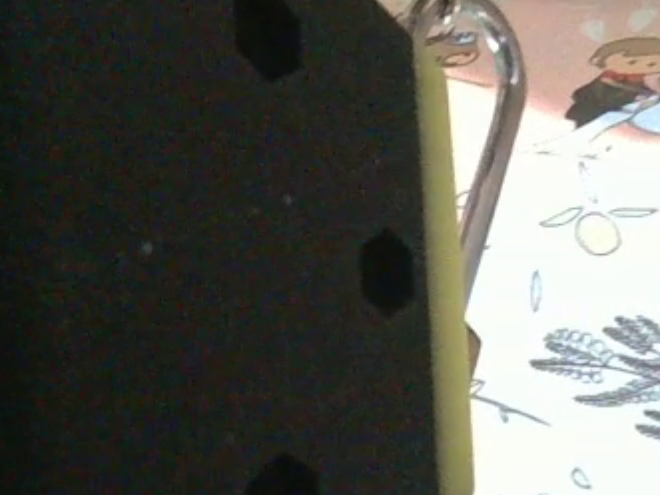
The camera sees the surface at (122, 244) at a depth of 0.036 metres.
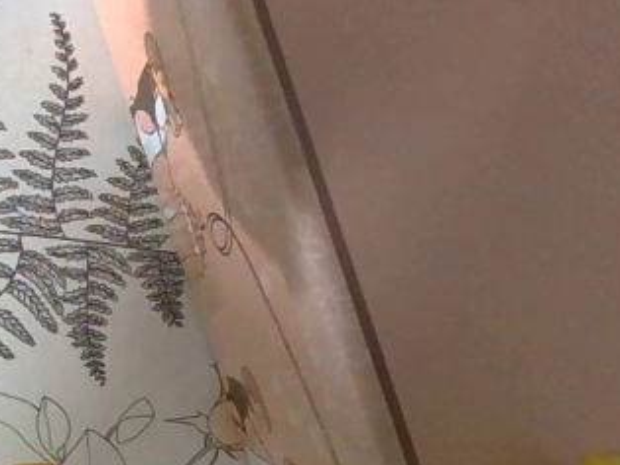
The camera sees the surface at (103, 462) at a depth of 0.157 metres.
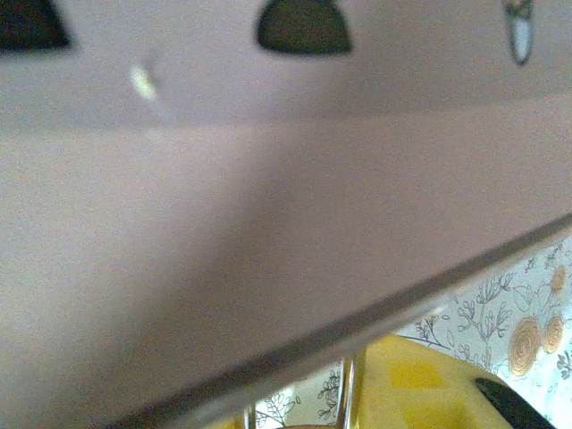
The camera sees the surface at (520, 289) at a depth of 0.210 metres.
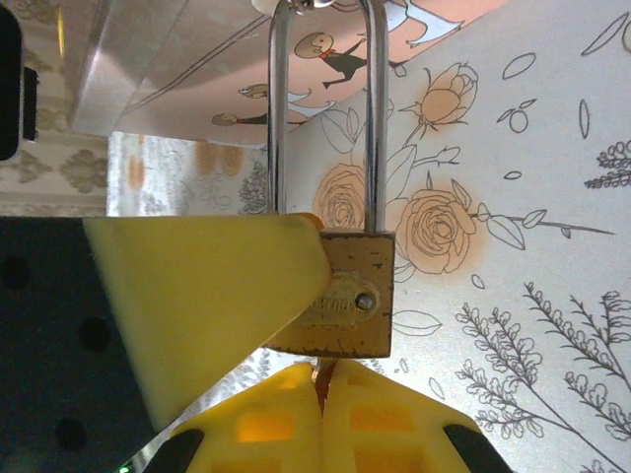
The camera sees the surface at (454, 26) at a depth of 0.107 metres.
